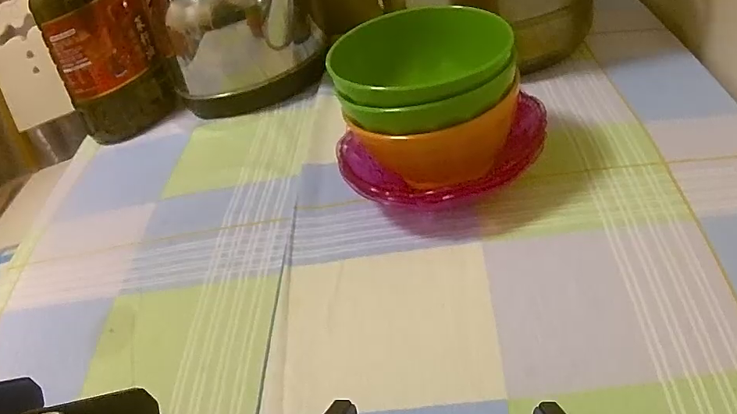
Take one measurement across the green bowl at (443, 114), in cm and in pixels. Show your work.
Real size ~ 12.5 cm
Opposite edges: (350, 121), (509, 88)
Size in pixels = sqrt((509 - 350)**2 + (121 - 88)**2) = 162 px
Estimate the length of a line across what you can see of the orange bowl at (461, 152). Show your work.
Real size ~ 11.2 cm
Opposite edges: (375, 159), (511, 123)
Size in pixels = sqrt((511 - 375)**2 + (159 - 123)**2) = 141 px
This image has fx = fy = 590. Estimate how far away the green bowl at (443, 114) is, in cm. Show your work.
Depth = focal length * real size / size in pixels = 590 * 12.5 / 162 = 45.5 cm
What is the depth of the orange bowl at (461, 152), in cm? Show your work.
Depth = focal length * real size / size in pixels = 590 * 11.2 / 141 = 46.9 cm
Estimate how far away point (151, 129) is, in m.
0.742
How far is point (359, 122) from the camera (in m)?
0.453
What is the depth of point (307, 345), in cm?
42.8
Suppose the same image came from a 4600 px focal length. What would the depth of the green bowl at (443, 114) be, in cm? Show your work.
Depth = focal length * real size / size in pixels = 4600 * 12.5 / 162 = 354.9 cm
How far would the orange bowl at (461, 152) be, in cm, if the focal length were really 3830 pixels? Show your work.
Depth = focal length * real size / size in pixels = 3830 * 11.2 / 141 = 304.2 cm
